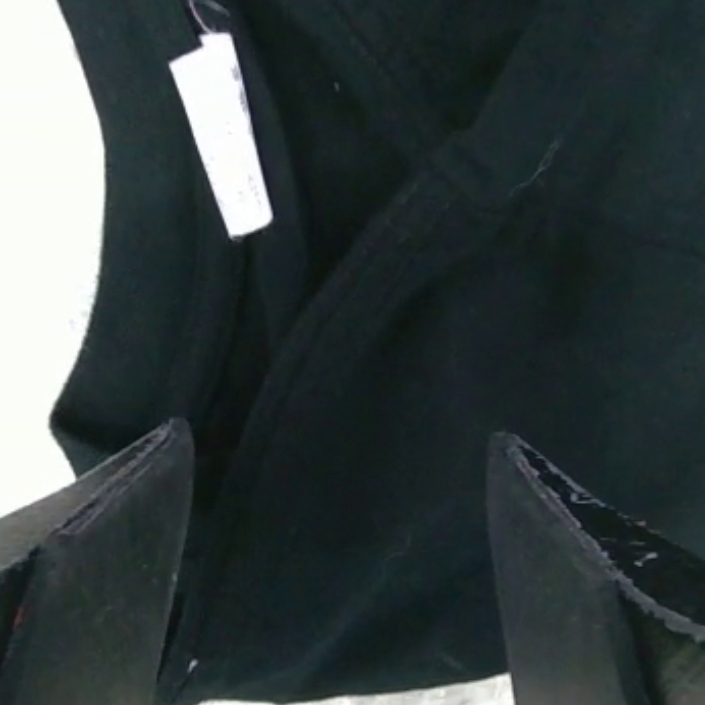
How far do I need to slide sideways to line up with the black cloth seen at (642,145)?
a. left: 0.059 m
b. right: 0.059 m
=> b
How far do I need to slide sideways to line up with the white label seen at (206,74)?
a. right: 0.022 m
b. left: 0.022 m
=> b
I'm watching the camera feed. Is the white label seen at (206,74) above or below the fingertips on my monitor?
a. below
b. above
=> b
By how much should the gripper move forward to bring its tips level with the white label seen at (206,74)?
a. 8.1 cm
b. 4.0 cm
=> b
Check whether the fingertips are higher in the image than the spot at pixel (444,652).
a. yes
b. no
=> a
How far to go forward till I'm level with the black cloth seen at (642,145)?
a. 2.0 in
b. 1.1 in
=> a
